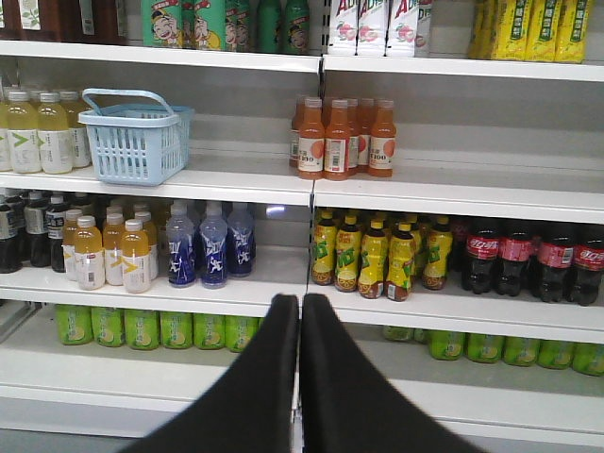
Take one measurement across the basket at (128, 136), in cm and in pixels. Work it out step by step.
True size ~ 24.2 cm
Edge pixels: (88, 134), (187, 141)
Size in pixels = sqrt((187 - 88)**2 + (141 - 134)**2) = 99 px
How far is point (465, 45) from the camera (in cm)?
126.4
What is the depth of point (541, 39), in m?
1.007
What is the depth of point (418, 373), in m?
1.327
